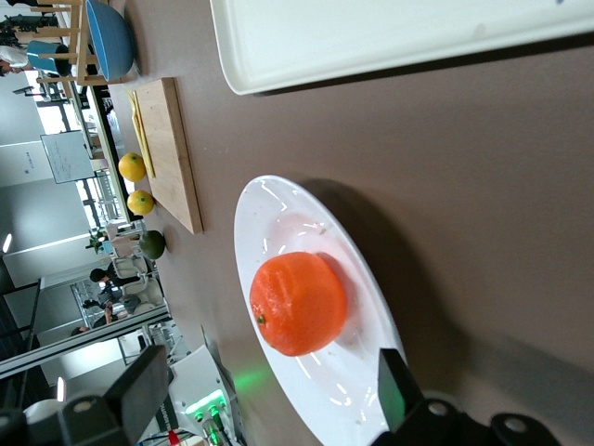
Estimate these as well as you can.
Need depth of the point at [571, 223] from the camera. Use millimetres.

128 millimetres.

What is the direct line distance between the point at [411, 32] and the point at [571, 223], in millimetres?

103 millimetres.

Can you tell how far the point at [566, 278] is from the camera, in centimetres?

13.4 centimetres.

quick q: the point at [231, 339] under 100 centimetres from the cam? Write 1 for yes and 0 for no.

1

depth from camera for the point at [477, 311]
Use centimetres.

17.1 centimetres.

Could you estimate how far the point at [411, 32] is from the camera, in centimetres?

16.0 centimetres.

